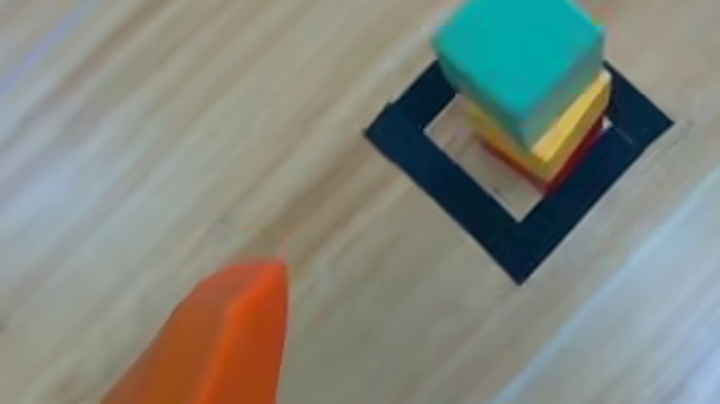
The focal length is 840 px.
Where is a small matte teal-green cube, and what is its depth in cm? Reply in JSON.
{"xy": [520, 50], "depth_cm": 26.8}
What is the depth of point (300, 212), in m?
0.394
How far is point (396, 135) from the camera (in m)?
0.395
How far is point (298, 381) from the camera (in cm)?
38.3
